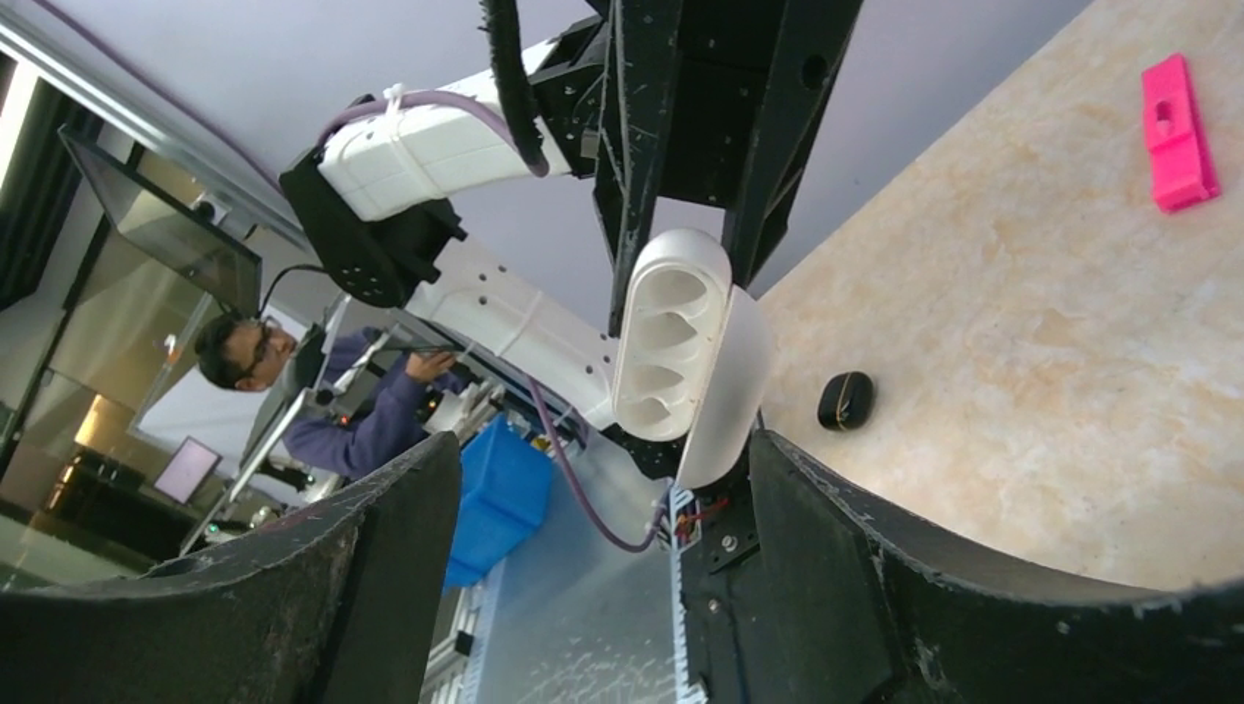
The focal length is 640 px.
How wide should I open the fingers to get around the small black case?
3.9 centimeters
